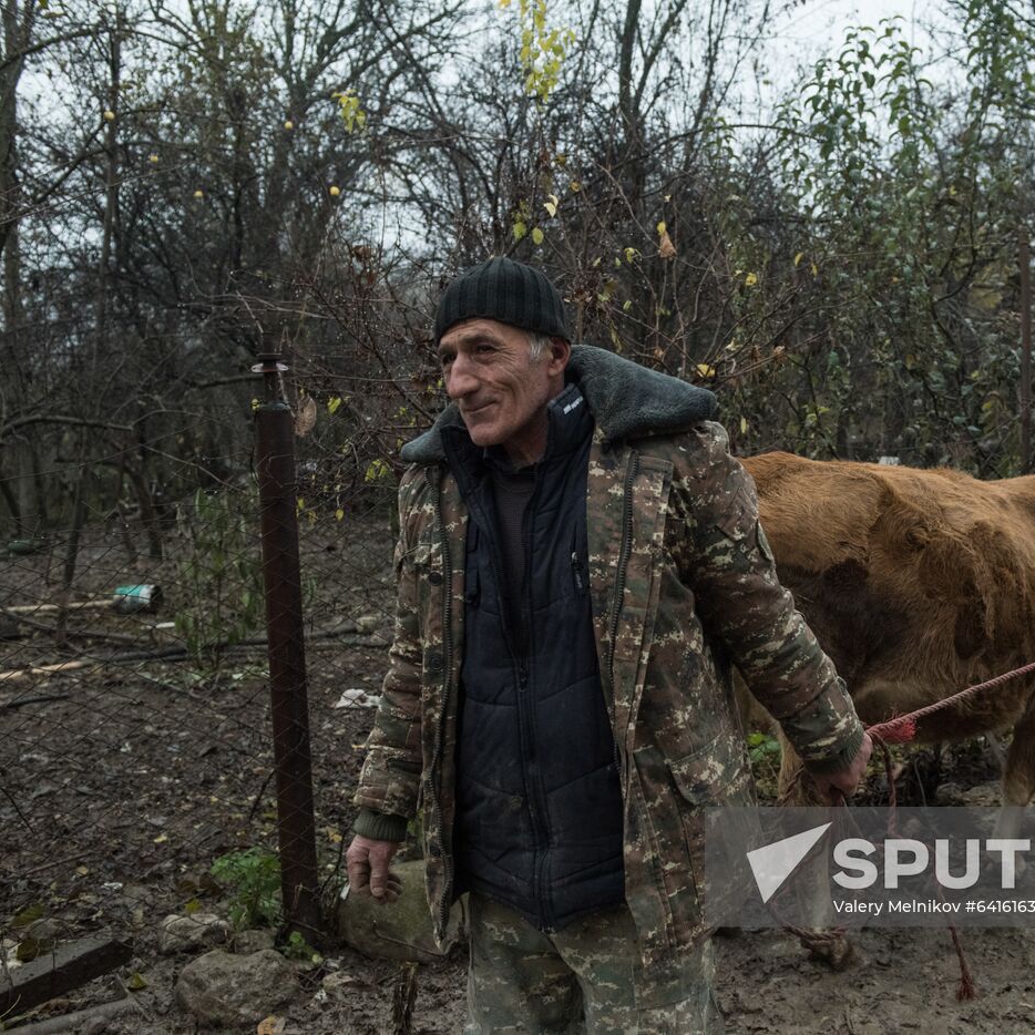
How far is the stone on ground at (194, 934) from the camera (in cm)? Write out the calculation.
Edge pixels: (157, 936), (231, 928)
True size ~ 28.7 cm
Apparent size = sqrt((231 - 157)**2 + (936 - 928)**2) = 74 px
Focal length ~ 990 px
Depth = focal length * true size / apparent size = 990 * 28.7 / 74 = 384.0 cm
